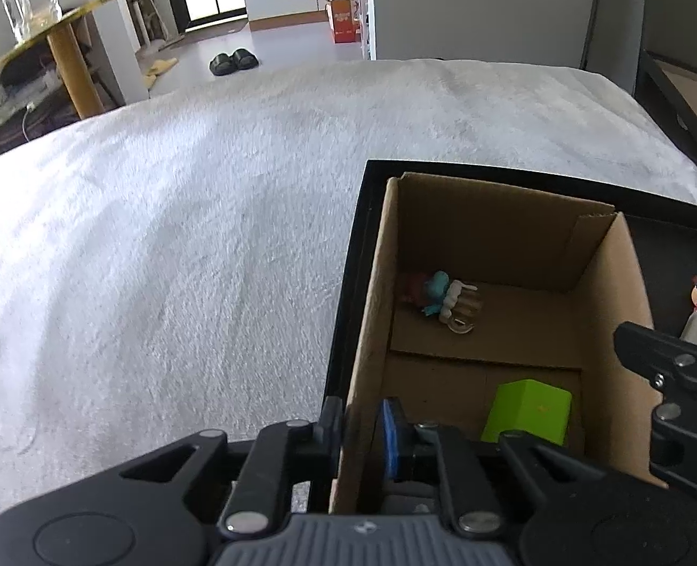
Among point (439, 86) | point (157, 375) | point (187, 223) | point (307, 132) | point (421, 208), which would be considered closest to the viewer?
point (421, 208)

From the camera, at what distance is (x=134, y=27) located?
201.5cm

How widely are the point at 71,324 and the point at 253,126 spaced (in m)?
0.335

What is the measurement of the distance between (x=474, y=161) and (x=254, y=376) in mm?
317

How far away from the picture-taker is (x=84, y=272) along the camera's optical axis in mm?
345

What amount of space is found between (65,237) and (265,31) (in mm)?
2335

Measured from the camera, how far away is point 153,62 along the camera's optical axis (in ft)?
6.726

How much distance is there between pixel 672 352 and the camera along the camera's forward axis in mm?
82

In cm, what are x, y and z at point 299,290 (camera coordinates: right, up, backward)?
(-3.7, -0.6, -30.5)

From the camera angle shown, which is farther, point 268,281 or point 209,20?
point 209,20

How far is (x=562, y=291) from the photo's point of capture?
0.889 feet

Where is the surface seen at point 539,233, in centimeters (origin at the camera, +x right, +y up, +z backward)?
(12.2, 3.4, -23.4)

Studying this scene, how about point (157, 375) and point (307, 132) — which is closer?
point (157, 375)

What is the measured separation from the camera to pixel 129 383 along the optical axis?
26.3 centimetres

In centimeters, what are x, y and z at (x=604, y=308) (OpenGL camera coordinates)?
(16.1, -1.4, -21.3)

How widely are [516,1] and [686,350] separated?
1.599m

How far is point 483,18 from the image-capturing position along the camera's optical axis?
1.204 meters

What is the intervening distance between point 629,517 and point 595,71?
1784 mm

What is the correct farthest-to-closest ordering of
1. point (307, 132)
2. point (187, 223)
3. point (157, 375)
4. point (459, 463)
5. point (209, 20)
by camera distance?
point (209, 20), point (307, 132), point (187, 223), point (157, 375), point (459, 463)

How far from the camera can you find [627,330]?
0.113 meters

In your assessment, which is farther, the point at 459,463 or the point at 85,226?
the point at 85,226

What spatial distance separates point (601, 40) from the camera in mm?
1120

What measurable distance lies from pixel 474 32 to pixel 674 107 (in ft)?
3.391
